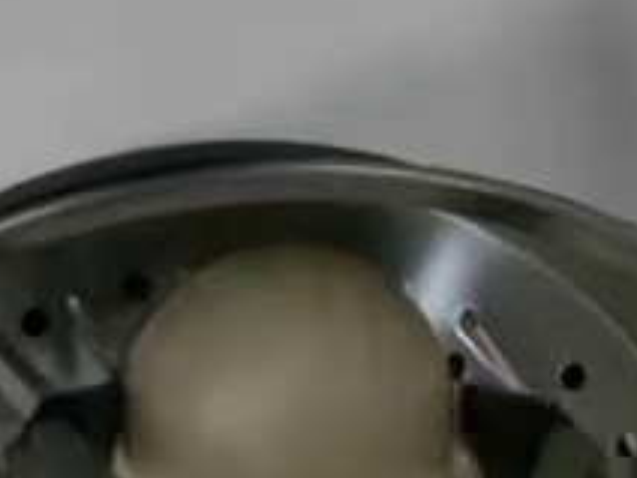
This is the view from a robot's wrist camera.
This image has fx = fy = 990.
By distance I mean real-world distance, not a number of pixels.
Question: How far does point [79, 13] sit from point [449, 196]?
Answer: 232 mm.

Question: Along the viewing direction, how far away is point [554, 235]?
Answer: 183 mm.

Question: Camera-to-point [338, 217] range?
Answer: 255 mm.

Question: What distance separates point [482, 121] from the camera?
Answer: 399 mm.

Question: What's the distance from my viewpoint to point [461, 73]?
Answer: 398 mm.

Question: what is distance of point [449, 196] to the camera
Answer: 172 mm.

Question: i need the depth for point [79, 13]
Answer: 360 mm.

